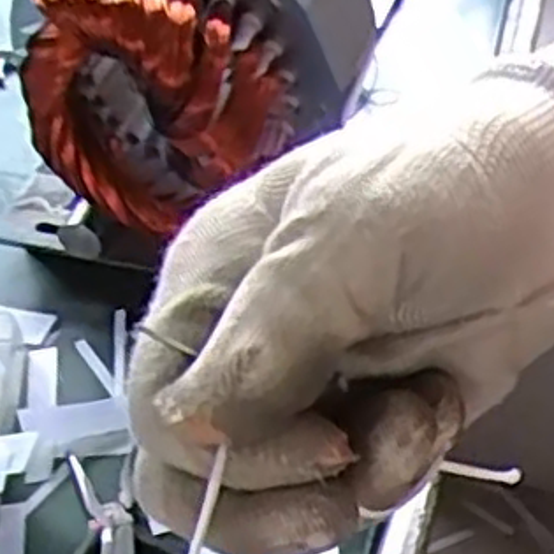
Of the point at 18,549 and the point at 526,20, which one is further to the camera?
the point at 526,20

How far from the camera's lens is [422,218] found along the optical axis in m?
0.188

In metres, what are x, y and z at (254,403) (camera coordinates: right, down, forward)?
(-0.004, 0.022, 0.184)

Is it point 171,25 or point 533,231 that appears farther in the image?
point 171,25

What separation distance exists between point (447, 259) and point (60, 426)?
32.8 cm

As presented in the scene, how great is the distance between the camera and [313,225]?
0.623ft

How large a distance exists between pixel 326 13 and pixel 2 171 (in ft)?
0.847

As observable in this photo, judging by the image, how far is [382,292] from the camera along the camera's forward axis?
191 millimetres

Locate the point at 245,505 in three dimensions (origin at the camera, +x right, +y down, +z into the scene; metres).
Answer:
(-0.006, 0.042, 0.195)

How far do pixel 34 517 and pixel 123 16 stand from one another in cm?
21.2

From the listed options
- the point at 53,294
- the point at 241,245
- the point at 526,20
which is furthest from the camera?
the point at 526,20

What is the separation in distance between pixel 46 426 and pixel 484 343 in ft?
1.010

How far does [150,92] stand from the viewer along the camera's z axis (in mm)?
421

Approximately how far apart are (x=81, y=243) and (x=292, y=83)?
0.139 metres

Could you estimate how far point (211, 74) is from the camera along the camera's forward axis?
1.392 feet

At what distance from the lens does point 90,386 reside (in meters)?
0.521

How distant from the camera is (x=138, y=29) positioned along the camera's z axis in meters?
0.417

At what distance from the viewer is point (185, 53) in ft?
1.379

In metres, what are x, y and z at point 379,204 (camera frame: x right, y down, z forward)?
(0.018, -0.013, 0.188)

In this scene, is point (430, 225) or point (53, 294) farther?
point (53, 294)

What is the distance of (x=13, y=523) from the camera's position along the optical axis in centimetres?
45.7

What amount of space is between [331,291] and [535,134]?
0.199 feet

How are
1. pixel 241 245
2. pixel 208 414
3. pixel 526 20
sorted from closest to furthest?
1. pixel 208 414
2. pixel 241 245
3. pixel 526 20
